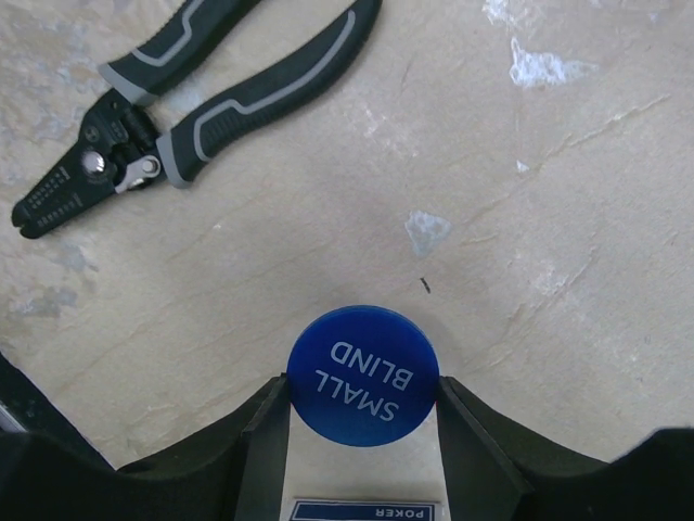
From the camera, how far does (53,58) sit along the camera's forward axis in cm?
20.3

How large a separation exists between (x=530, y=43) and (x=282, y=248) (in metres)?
0.119

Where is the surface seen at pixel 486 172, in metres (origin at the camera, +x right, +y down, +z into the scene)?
(0.052, -0.033, 0.172)

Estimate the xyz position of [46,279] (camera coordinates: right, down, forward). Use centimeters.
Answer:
(-13.5, 0.9, 21.8)

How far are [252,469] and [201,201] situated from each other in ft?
0.440

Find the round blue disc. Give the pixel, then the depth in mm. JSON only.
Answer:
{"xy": [363, 376], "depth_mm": 144}

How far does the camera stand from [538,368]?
177mm

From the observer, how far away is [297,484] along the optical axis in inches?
8.05

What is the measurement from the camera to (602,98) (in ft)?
0.526

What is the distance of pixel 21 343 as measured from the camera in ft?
0.740

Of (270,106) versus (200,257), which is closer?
(270,106)

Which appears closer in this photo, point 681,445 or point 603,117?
point 681,445

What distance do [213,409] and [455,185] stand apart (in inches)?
5.55

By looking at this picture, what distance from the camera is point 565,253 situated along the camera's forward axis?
170mm

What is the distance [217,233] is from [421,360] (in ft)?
0.336

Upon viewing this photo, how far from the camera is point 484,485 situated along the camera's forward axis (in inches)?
3.23

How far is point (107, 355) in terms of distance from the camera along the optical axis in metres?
0.216

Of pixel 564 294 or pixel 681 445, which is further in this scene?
pixel 564 294
